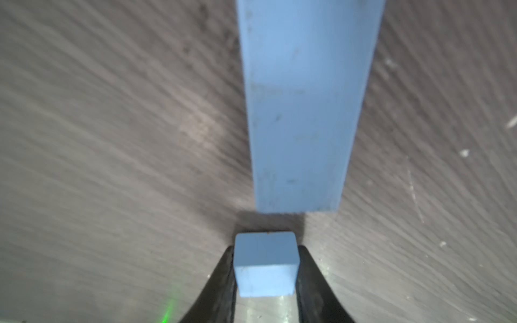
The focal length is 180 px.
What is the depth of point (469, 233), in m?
0.090
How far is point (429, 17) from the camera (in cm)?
4.7
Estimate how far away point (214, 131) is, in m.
0.065
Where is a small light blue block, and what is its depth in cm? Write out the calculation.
Pixel: (266, 257)
Opposite edges: (233, 265), (299, 263)
Apparent span = sqrt((299 - 233)^2 + (265 - 263)^2) = 66 px
Real span: about 2.9 cm
Depth = focal length * real span / apparent span = 180 * 2.9 / 66 = 7.9 cm
